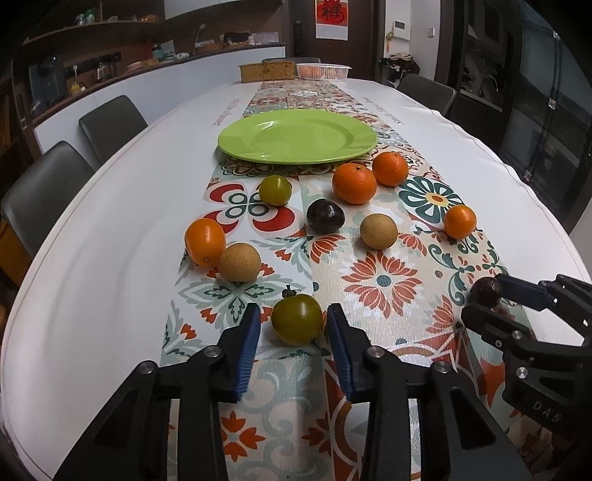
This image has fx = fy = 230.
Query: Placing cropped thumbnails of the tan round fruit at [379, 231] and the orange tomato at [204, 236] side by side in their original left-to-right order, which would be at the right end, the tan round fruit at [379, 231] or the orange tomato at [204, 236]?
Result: The tan round fruit.
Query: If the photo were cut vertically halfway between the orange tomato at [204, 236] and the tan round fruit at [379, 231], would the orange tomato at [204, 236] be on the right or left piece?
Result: Left.
